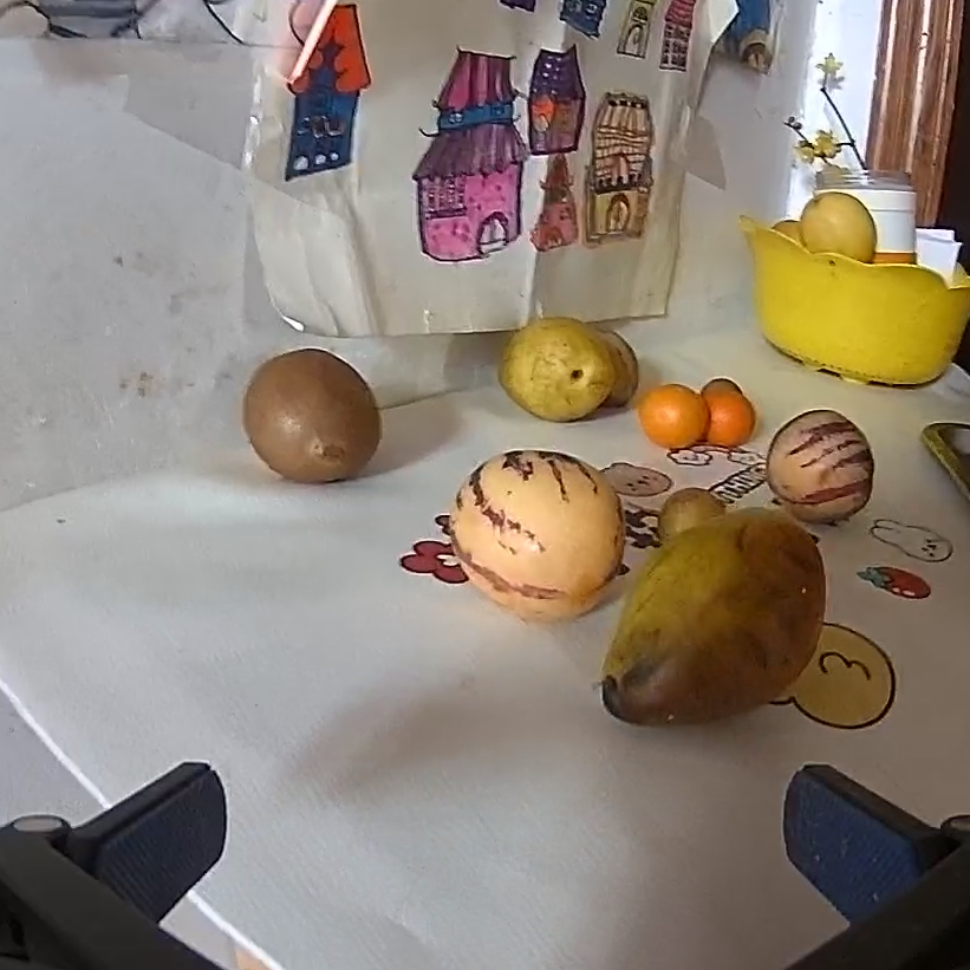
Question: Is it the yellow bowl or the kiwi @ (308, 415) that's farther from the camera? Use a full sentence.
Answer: Comparing how far the yellow bowl and the kiwi @ (308, 415) are from the camera, the farther is the yellow bowl.

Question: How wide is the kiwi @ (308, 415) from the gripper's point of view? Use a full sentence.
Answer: For the kiwi @ (308, 415), the width is 0.055m.

